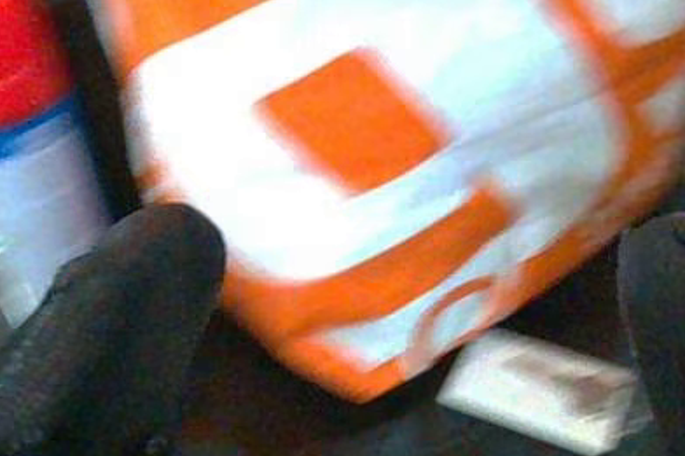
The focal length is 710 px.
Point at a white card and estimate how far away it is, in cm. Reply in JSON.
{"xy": [561, 397], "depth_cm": 35.3}
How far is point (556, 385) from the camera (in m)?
0.36
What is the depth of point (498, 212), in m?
0.33
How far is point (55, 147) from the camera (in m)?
0.34
